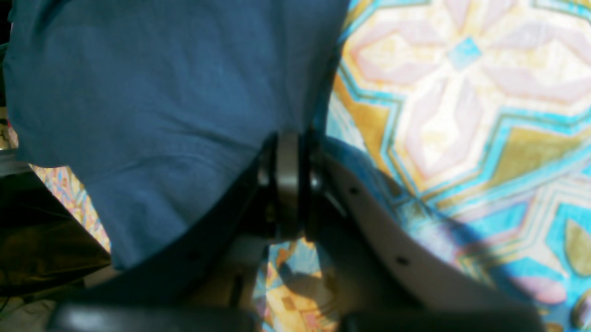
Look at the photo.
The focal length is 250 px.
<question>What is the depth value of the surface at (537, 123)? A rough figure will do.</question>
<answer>73mm</answer>
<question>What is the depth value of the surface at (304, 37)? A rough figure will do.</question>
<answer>102mm</answer>
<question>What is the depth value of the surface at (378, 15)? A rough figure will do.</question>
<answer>93mm</answer>
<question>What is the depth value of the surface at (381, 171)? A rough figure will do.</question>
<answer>101mm</answer>
